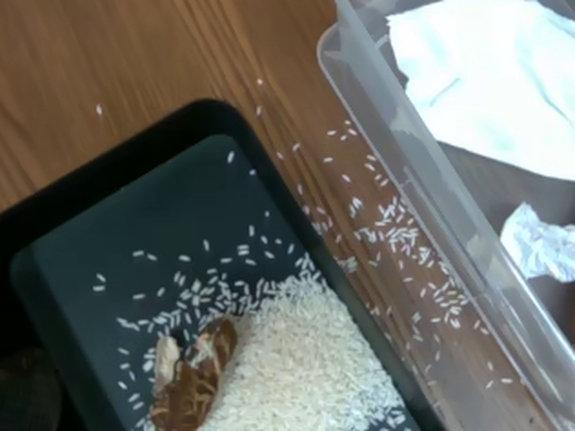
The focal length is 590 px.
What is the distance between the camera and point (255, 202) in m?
0.390

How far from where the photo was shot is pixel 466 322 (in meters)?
0.371

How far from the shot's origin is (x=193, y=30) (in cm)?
42.0

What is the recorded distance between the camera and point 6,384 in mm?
86

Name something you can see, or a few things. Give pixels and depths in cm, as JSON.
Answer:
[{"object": "brown scrap", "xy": [191, 379], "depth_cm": 35.4}, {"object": "black tray", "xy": [70, 282], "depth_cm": 38.9}, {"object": "napkin", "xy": [504, 82], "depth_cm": 37.4}]

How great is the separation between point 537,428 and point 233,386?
18.7cm

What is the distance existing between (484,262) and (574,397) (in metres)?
0.088

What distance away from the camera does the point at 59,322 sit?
0.385 metres

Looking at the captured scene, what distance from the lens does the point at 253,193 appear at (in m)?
0.391

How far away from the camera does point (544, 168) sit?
368 millimetres

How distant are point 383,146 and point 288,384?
164 mm

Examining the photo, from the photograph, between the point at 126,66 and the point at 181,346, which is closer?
the point at 181,346

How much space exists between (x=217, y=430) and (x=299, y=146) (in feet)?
0.603

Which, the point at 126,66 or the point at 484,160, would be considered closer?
the point at 484,160

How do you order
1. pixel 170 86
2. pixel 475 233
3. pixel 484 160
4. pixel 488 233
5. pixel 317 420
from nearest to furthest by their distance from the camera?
pixel 488 233, pixel 475 233, pixel 317 420, pixel 484 160, pixel 170 86

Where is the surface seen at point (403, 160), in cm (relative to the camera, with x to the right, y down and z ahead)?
(7.8, -3.7, 39.0)

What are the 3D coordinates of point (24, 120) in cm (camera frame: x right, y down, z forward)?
(-17.7, -6.5, 41.4)

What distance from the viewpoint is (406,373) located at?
14.17 inches
